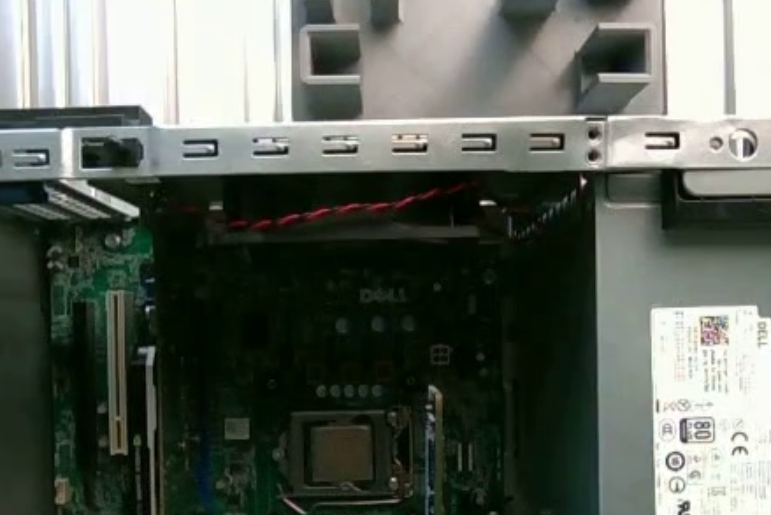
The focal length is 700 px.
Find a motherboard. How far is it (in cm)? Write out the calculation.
Position in the image: (257, 493)
Edges: (55, 449), (505, 444)
Span in the image = √((505 - 55)² + (449 - 444)²) = 450 px
Real span ≈ 24.3 cm
Depth = focal length × real span / span in the image = 700 × 24.3 / 450 = 37.8 cm
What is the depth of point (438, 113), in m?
0.387
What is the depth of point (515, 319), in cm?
38.3
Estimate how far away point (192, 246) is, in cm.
36.1
